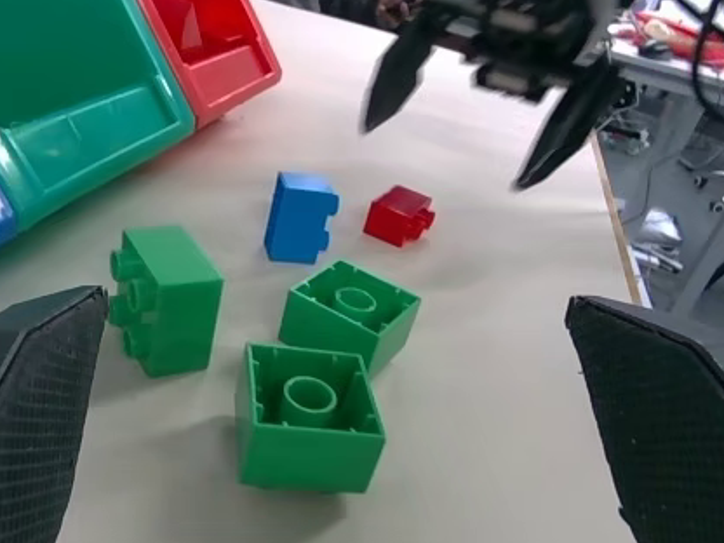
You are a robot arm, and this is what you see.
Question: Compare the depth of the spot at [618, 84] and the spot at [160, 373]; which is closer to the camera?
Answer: The spot at [160, 373]

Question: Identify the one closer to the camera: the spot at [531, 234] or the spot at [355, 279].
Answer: The spot at [355, 279]

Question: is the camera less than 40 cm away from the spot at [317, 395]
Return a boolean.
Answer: True

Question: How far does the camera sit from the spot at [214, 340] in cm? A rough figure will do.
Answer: 21 cm

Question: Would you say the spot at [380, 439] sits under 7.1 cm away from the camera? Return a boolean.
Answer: False

